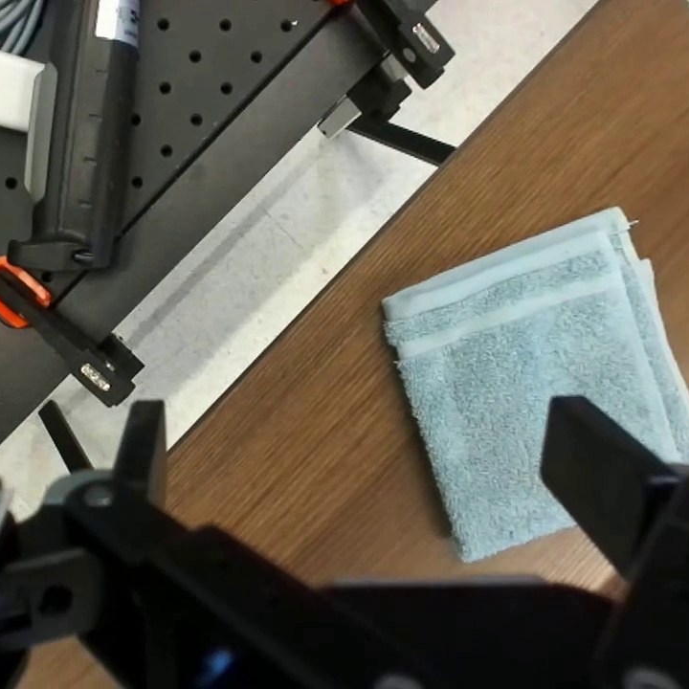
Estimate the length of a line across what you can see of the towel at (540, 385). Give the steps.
Actual size ~ 18.2 cm
Edge pixels: (419, 429), (667, 340)
Size in pixels = sqrt((667 - 419)**2 + (429 - 340)**2) = 263 px
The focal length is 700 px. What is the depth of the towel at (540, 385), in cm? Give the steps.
Depth = focal length * actual size / size in pixels = 700 * 18.2 / 263 = 48.4 cm
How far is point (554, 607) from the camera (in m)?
0.091
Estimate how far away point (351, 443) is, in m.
0.465
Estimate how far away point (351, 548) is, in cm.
47.3
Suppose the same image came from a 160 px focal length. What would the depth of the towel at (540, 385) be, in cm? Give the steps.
Depth = focal length * actual size / size in pixels = 160 * 18.2 / 263 = 11.1 cm
